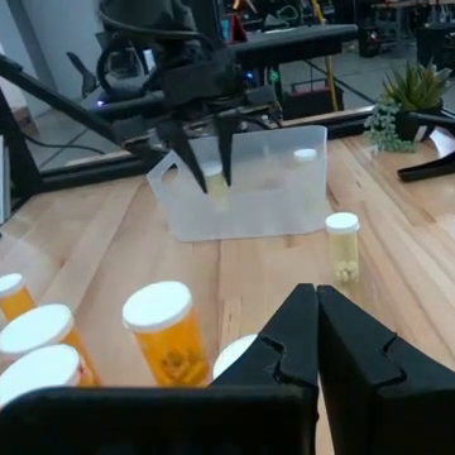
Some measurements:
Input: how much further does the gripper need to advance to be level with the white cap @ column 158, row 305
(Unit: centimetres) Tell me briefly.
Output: Around 13.5 cm to go.
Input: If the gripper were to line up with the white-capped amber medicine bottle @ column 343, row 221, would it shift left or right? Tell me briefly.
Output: My answer: right.
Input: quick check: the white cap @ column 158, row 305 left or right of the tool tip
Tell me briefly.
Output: Left, I think.
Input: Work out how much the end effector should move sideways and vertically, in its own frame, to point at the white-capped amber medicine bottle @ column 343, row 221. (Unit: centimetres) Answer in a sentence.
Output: The sideways and vertical offset from the gripper's axis to the white-capped amber medicine bottle @ column 343, row 221 is 4.1 cm to the right and 5.7 cm down.
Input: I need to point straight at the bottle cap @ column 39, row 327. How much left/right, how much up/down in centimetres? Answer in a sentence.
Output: The move is 16.7 cm to the left and 9.7 cm down.
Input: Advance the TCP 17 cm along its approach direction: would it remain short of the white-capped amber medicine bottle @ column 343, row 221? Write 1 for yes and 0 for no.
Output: 1
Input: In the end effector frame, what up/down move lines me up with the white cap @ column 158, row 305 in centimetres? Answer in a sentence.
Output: Nudge it 8.4 cm down.
